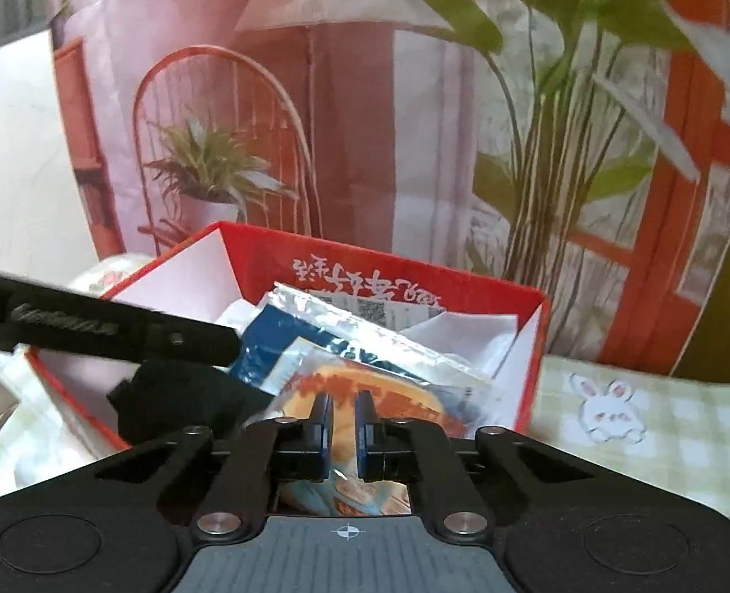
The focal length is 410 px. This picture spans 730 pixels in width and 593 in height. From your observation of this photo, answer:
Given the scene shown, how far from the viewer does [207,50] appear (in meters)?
0.485

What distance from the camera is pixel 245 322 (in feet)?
1.058

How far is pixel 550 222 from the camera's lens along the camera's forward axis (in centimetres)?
40.2

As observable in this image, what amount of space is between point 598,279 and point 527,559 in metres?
0.423

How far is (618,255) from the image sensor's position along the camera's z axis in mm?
378

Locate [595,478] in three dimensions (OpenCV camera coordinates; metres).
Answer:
(0.043, 0.033, 0.064)

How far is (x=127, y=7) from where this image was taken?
49.8 cm

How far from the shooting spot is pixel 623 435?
0.312 m

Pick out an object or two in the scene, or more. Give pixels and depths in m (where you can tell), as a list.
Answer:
- red box [528, 359]: 0.228 m
- wrapped bread packet [382, 378]

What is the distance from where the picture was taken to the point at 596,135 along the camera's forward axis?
0.335 meters

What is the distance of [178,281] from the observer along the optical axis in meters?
0.345

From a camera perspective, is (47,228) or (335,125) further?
(47,228)

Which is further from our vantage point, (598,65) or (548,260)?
(548,260)

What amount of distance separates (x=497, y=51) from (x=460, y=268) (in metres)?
0.251

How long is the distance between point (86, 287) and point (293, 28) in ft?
1.529

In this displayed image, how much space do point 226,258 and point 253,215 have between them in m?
0.227

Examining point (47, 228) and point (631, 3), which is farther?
point (47, 228)

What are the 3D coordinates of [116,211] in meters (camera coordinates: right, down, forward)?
(-0.541, -0.188, 0.789)
